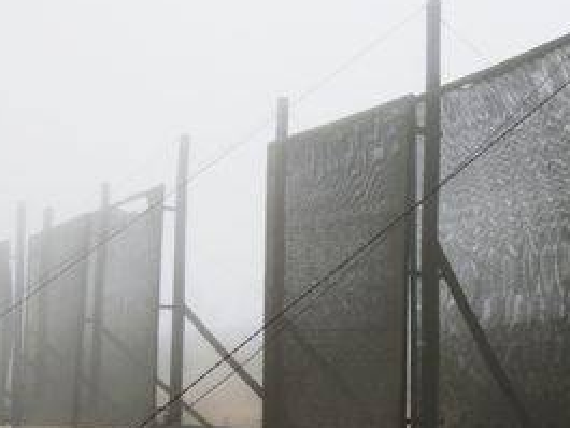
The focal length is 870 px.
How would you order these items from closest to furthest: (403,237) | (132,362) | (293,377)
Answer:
(403,237) → (293,377) → (132,362)

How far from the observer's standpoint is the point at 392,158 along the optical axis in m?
8.63

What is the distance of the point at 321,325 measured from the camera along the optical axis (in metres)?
9.63

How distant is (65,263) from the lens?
18252 millimetres

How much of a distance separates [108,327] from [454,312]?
957 centimetres

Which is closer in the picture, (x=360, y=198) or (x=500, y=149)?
(x=500, y=149)

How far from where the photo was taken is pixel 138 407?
47.8ft

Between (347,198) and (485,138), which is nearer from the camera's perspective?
(485,138)

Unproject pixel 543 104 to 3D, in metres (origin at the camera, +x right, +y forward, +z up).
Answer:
(2.03, 6.61, 0.87)

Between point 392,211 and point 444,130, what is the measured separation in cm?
103

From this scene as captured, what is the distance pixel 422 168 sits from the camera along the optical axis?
823 cm

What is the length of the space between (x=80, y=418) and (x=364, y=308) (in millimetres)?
9174

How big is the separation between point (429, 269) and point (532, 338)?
4.93 feet

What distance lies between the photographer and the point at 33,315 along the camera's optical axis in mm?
19710

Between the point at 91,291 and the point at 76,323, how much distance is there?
0.65m

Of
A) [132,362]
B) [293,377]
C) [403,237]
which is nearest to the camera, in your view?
[403,237]

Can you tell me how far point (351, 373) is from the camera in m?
8.96

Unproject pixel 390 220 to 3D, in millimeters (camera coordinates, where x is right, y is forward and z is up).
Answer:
(1048, 8553, -65)

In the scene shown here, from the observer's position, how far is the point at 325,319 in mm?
9563

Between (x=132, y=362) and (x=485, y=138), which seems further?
(x=132, y=362)

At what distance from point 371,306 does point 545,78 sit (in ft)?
10.3

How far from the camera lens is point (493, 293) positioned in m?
7.13

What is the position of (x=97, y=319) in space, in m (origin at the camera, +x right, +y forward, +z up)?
(-3.23, 16.37, -1.86)
